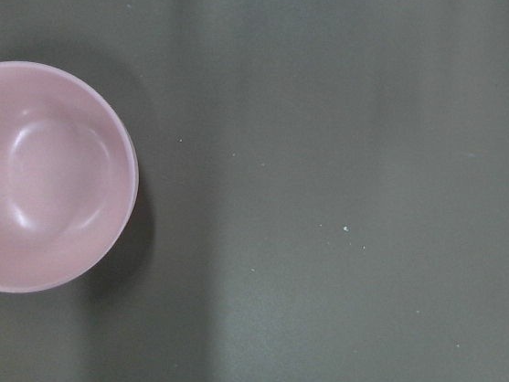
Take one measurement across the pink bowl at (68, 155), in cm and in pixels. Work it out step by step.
Real size ~ 12.5 cm
Opposite edges: (68, 74), (68, 280)
Apparent size = 280 - 74 = 206 px
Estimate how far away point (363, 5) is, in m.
0.309
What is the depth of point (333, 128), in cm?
31.0
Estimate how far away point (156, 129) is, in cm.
30.5
